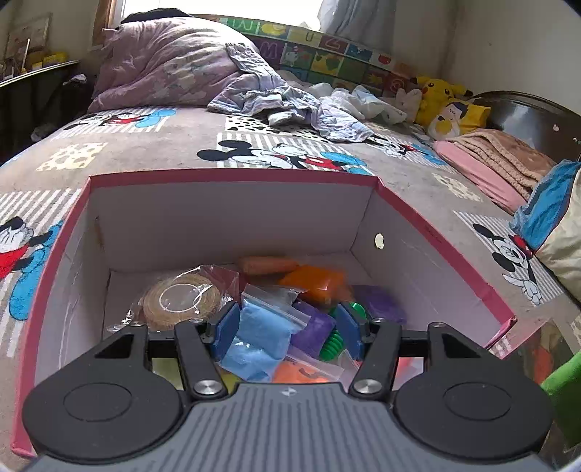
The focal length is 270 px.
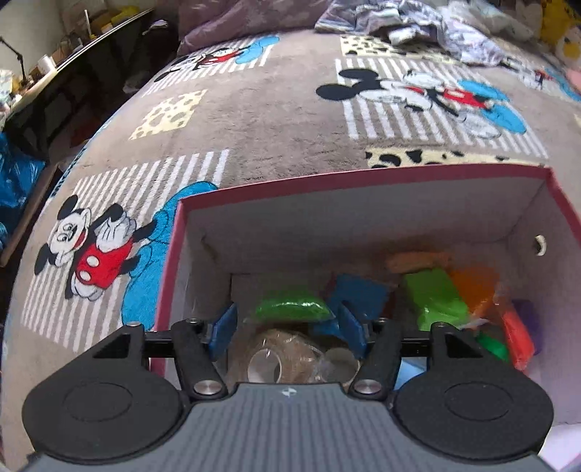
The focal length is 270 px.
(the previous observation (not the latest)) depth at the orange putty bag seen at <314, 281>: 240 mm.
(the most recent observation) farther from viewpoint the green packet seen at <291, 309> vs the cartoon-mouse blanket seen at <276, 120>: The cartoon-mouse blanket.
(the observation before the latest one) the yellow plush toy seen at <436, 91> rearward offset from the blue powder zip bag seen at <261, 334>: 1148 mm.
